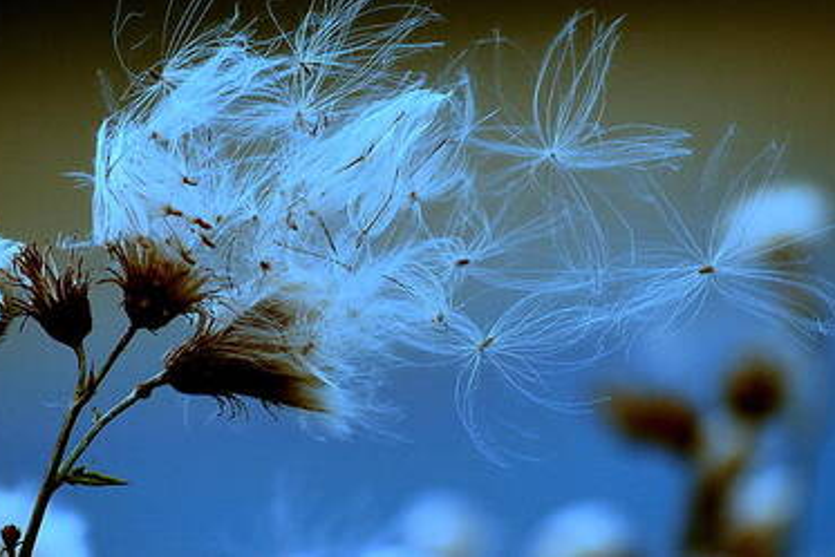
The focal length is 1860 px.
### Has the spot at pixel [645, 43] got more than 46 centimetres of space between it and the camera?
no

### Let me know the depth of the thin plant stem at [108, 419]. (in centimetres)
about 20.2 centimetres

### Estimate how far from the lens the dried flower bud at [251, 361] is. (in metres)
about 0.202 metres

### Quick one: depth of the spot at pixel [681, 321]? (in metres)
about 0.204 metres

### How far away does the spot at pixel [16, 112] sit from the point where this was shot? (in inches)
about 9.1 inches

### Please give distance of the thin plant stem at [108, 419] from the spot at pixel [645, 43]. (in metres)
about 0.073 metres

